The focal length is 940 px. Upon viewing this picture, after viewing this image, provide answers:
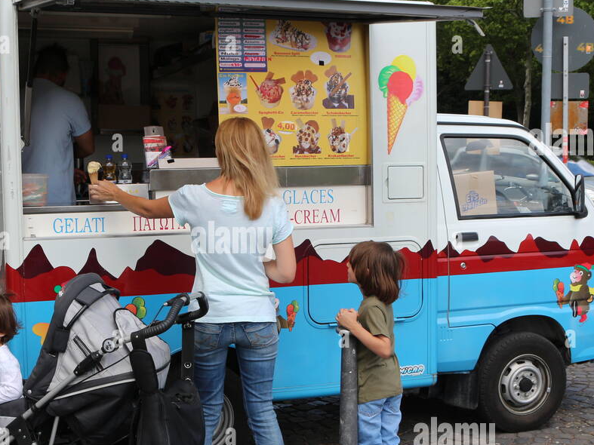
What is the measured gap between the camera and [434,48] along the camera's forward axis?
5449mm

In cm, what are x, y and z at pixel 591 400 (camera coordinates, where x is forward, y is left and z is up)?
(680, -210, -128)

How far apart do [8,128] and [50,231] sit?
55 cm

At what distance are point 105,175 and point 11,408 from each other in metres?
2.06

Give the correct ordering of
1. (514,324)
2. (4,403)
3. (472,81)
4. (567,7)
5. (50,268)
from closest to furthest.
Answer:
(4,403)
(50,268)
(514,324)
(567,7)
(472,81)

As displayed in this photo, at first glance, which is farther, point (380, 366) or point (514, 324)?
point (514, 324)

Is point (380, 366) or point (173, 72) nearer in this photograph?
point (380, 366)

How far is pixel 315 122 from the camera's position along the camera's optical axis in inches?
207

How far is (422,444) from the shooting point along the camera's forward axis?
5.69 m

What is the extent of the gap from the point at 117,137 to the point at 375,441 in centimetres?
321

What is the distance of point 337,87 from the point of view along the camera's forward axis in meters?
5.29

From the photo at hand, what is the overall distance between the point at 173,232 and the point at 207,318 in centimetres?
84

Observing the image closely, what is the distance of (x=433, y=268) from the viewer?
17.9 ft

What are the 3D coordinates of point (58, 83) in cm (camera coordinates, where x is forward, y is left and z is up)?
(554, 141, 83)

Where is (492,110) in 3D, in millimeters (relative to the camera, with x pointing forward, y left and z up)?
(15453, -3121, 1786)

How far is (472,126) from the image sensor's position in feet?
19.4

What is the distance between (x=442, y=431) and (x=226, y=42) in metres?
2.76

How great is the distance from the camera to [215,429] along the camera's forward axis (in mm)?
4557

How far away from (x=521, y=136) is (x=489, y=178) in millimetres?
413

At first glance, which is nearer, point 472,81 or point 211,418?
point 211,418

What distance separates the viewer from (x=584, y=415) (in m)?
6.41

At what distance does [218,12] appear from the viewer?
495 centimetres

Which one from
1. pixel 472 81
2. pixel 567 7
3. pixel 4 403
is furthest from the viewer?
pixel 472 81
